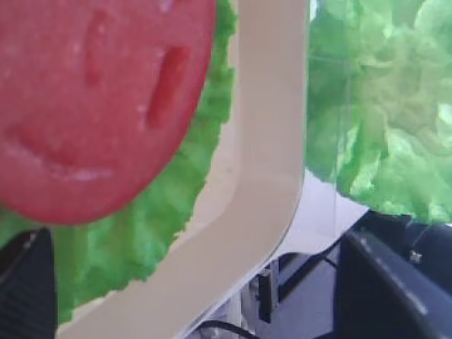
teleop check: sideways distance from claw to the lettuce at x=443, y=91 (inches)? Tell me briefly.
It comes to 4.0 in right.
